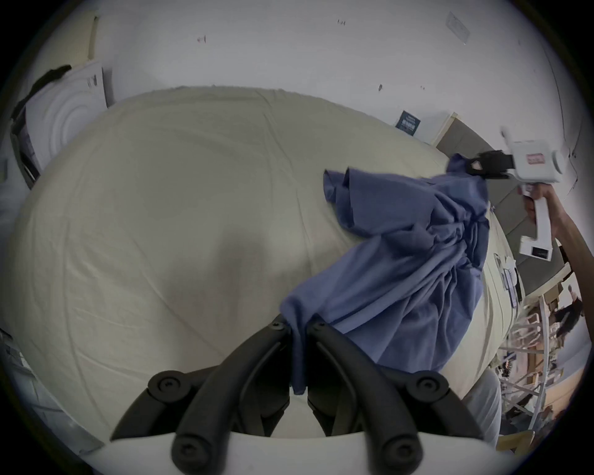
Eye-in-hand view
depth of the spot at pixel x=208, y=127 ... 34.2 centimeters.
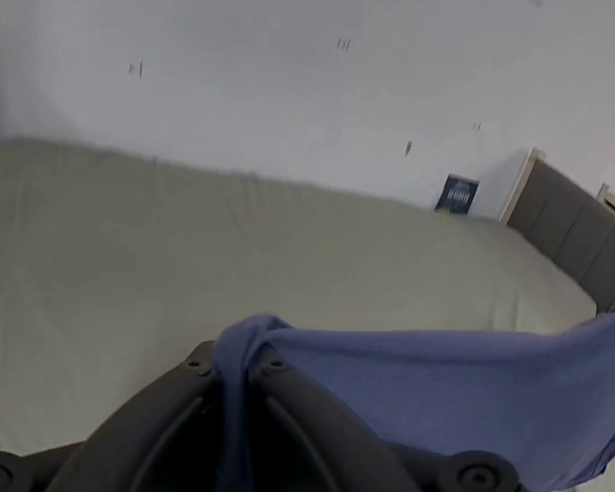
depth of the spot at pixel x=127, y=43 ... 82.8 centimeters.
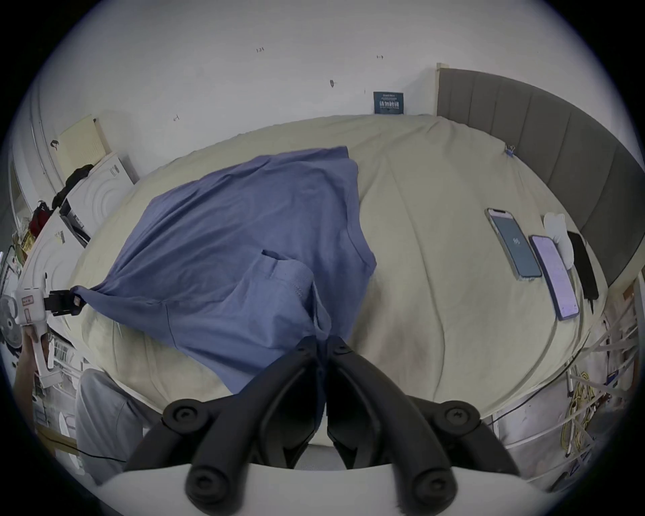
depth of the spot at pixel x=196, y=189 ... 39.7 centimeters.
